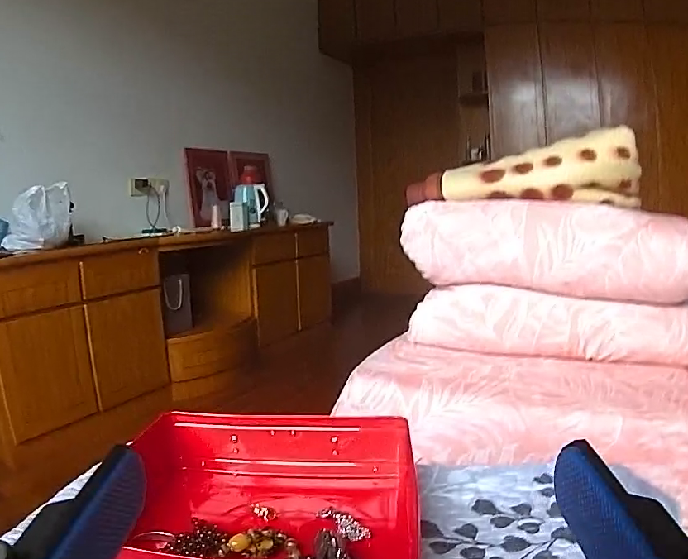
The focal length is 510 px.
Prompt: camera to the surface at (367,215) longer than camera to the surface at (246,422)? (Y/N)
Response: Y

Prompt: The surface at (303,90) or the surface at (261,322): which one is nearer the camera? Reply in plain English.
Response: Of the surface at (303,90) and the surface at (261,322), the shallower in depth is the surface at (261,322).

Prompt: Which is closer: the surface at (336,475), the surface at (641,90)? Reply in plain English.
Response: In this photo, of the surface at (336,475) and the surface at (641,90), the one closer to the camera is the surface at (336,475).

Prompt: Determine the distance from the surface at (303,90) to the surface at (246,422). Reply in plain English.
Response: The vector from the surface at (303,90) to the surface at (246,422) has a length of 358 cm.

